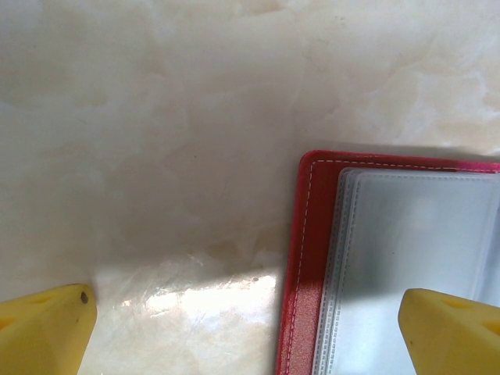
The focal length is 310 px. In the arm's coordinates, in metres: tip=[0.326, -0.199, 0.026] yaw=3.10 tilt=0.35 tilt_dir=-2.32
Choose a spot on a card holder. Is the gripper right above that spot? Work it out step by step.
Card holder: pixel (301, 258)
Spot straight below the gripper: (238, 282)
Error right in the image ≈ 0.020 m
Error up in the image ≈ 0.010 m
Image right, in the arm's axes = (cos(yaw), sin(yaw)) = (cos(3.10), sin(3.10)) = (-0.999, 0.042)
Image up, in the arm's axes = (-sin(yaw), cos(yaw)) = (-0.042, -0.999)
Move = error right * image right + error up * image up = 0.020 * (-0.999, 0.042) + 0.010 * (-0.042, -0.999) = (-0.020, -0.009) m
Goal = tip + move = (0.326, -0.199) + (-0.020, -0.009) = (0.306, -0.208) m
Length of the move = sqrt((-0.020)^2 + (-0.009)^2) = 0.022 m
Lined up (within 0.02 m)? 0.022 >= 0.02, so no
